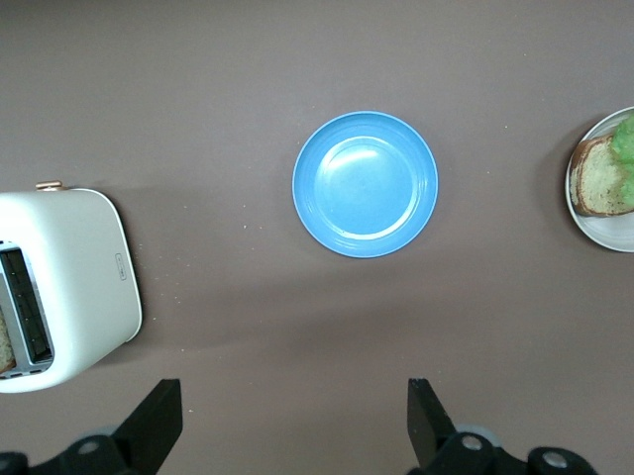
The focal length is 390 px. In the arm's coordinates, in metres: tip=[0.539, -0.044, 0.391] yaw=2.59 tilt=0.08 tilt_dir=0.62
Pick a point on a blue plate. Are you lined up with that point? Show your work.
Blue plate: at (367, 173)
Spot straight below the gripper: (321, 242)
Error right in the picture ≈ 0.064 m
Error up in the picture ≈ 0.094 m
Picture right, in the arm's axes = (cos(yaw), sin(yaw)) = (cos(2.59), sin(2.59)) = (-0.852, 0.524)
Picture up, in the arm's axes = (-sin(yaw), cos(yaw)) = (-0.524, -0.852)
Move = error right × picture right + error up × picture up = 0.064 × (-0.852, 0.524) + 0.094 × (-0.524, -0.852) = (-0.104, -0.047) m
Target = tip + move = (0.539, -0.044) + (-0.104, -0.047) = (0.435, -0.091) m
Distance to move = √((-0.104)² + (-0.047)²) = 0.114 m
Lined up (within 0.02 m)? 0.114 ≥ 0.02, so no
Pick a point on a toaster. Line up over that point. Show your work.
Toaster: at (69, 291)
Spot straight below the gripper: (321, 242)
Error right in the picture ≈ -0.274 m
Error up in the picture ≈ -0.029 m
Picture right, in the arm's axes = (cos(yaw), sin(yaw)) = (cos(2.59), sin(2.59)) = (-0.852, 0.524)
Picture up, in the arm's axes = (-sin(yaw), cos(yaw)) = (-0.524, -0.852)
Move = error right × picture right + error up × picture up = -0.274 × (-0.852, 0.524) + (-0.029) × (-0.524, -0.852) = (0.249, -0.119) m
Target = tip + move = (0.539, -0.044) + (0.249, -0.119) = (0.788, -0.163) m
Distance to move = √(0.249² + (-0.119)²) = 0.276 m
Lined up to begin with (within 0.02 m)? 0.276 ≥ 0.02, so no
